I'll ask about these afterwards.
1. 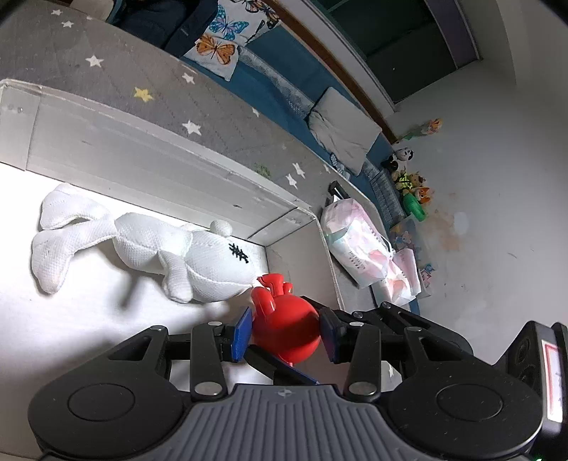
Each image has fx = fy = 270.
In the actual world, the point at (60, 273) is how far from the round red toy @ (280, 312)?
13.1 centimeters
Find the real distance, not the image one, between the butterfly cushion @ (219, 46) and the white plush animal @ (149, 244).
134.8 centimeters
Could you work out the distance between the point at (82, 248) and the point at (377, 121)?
280.1 centimeters
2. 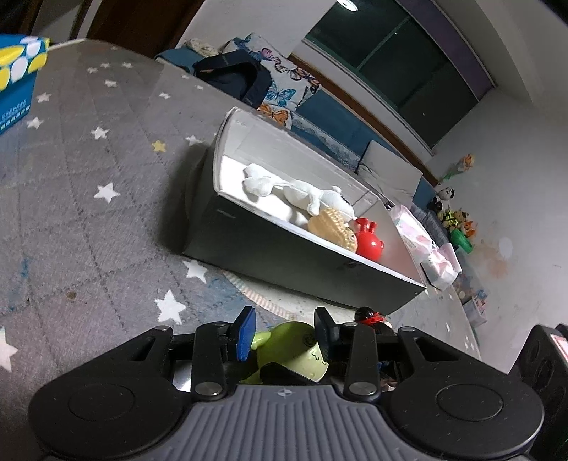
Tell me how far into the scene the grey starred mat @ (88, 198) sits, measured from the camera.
17.4 centimeters
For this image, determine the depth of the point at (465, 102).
229.0 centimeters
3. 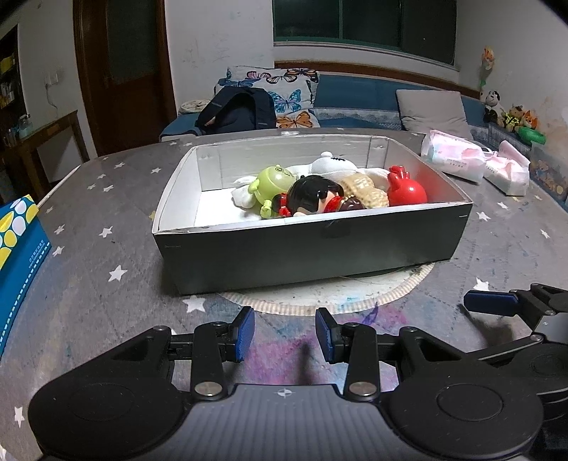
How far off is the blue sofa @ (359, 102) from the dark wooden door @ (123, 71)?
205.6 centimeters
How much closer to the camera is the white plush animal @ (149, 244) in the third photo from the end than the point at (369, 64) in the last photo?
179.8 centimeters
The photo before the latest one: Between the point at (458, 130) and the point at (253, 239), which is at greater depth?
The point at (458, 130)
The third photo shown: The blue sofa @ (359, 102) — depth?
169.7 centimeters
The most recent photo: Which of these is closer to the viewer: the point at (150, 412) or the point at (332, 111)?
The point at (150, 412)
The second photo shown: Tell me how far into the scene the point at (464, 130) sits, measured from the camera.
238.1 centimeters
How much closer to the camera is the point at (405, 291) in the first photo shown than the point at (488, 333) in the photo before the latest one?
117.7 centimeters
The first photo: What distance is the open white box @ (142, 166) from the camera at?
14.9 centimeters
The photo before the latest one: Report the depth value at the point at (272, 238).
19.8 centimeters
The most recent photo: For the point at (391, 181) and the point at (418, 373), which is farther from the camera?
The point at (391, 181)
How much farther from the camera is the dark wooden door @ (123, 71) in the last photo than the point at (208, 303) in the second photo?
142.4 centimeters
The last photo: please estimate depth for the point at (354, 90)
164.4 centimeters
